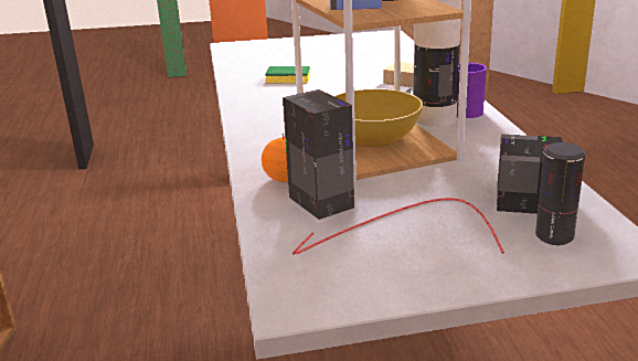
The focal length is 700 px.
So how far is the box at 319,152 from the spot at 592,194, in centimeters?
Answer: 43.7 cm.
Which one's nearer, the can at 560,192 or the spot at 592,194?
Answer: The can at 560,192.
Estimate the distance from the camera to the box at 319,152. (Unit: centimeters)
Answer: 99.3 cm.
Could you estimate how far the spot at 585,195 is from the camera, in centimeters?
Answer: 106.6 cm.
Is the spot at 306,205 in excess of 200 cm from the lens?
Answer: No.
